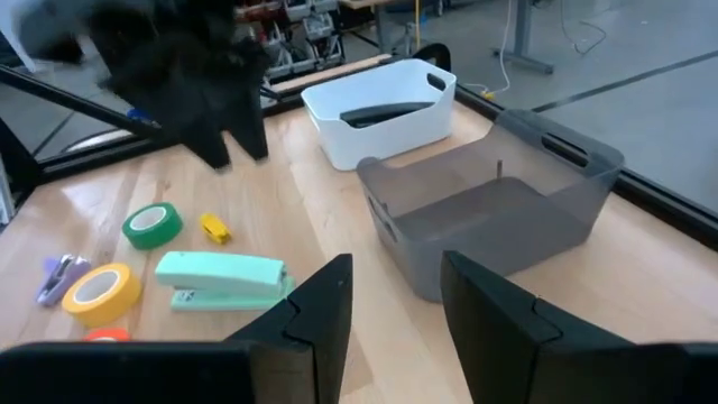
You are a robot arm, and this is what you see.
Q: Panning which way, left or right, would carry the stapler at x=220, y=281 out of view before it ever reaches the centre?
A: Right.
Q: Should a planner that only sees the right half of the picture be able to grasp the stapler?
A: No.
